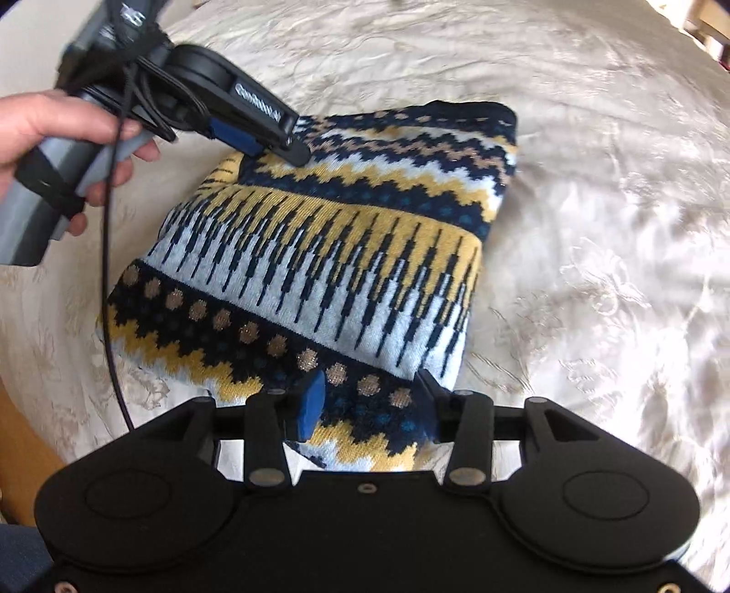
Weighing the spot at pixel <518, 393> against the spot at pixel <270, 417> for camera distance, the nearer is the spot at pixel <270, 417>.
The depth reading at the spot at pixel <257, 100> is 0.14 m.
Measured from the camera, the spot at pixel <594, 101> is 0.30 m away.
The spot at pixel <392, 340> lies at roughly 0.17 m from the camera.
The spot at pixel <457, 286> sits 0.18 m from the camera.
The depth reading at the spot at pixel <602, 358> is 0.18 m.
